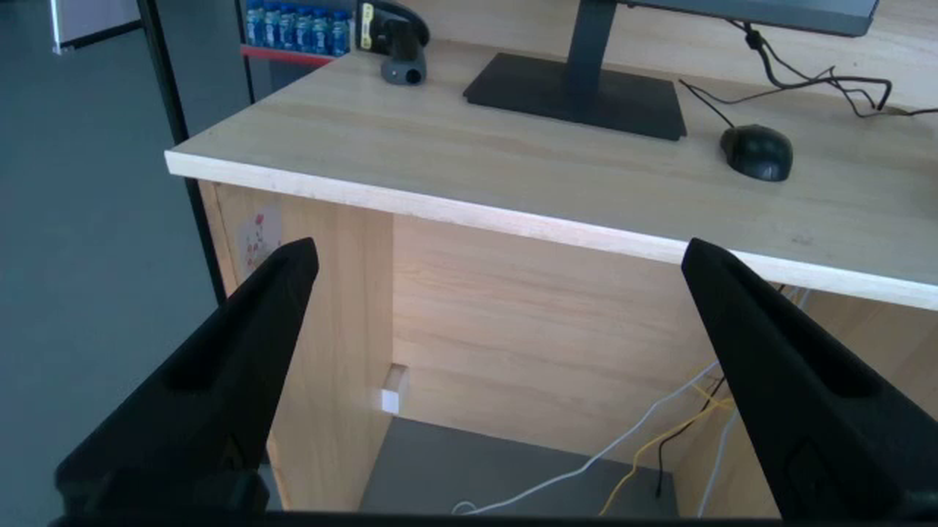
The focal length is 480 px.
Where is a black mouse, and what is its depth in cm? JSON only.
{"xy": [756, 147], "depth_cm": 42.9}
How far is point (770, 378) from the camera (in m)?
0.09
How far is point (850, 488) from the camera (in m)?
0.07
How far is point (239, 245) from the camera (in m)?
0.45
